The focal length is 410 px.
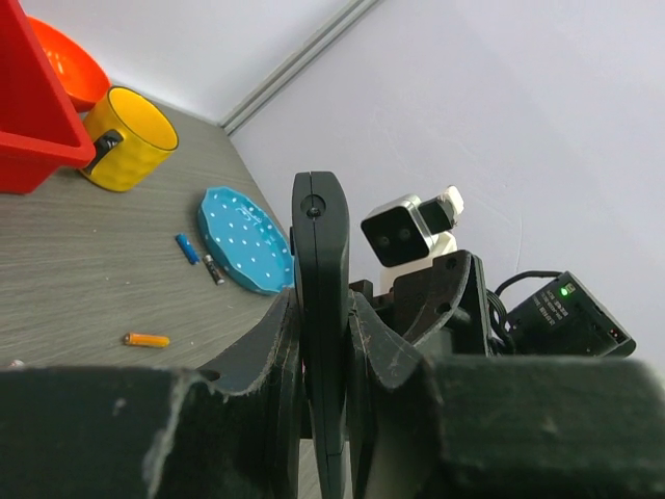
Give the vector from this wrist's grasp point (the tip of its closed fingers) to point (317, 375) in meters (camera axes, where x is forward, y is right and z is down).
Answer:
(-0.038, -0.001, 0.016)

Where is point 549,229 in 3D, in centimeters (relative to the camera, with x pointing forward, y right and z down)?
(69.0, 36.7, -3.8)

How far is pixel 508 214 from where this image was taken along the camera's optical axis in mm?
712

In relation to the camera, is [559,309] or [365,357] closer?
[365,357]

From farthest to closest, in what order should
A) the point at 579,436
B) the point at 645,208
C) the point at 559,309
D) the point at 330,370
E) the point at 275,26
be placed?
the point at 275,26
the point at 645,208
the point at 559,309
the point at 330,370
the point at 579,436

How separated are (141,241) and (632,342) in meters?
0.460

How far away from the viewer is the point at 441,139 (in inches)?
29.48

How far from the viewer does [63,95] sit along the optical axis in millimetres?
368

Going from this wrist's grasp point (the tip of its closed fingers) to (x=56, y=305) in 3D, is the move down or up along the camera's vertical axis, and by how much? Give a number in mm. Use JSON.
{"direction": "down", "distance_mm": 26}

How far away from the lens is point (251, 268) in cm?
60.5

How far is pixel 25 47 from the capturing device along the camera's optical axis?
1.218 feet

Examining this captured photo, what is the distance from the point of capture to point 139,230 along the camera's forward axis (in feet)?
1.532

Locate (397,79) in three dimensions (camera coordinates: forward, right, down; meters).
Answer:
(0.773, 0.122, -0.328)

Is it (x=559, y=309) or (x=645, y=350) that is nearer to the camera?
(x=559, y=309)

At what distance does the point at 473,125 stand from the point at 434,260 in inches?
22.59

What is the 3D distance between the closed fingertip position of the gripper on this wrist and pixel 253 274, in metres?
0.462

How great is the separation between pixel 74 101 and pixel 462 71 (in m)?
0.617

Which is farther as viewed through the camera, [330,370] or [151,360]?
[151,360]

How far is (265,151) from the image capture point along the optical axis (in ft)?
2.843

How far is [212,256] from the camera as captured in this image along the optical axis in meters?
0.548

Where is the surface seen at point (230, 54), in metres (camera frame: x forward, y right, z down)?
(0.729, -0.186, -0.355)

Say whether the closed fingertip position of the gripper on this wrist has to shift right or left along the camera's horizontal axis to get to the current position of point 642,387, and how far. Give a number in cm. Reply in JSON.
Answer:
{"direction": "right", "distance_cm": 2.9}

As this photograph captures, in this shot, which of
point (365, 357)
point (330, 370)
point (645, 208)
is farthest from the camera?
point (645, 208)

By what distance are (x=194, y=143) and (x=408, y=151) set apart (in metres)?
0.388

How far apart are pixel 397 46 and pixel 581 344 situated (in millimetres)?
690

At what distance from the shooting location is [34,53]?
368mm

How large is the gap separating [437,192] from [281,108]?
37.3 centimetres
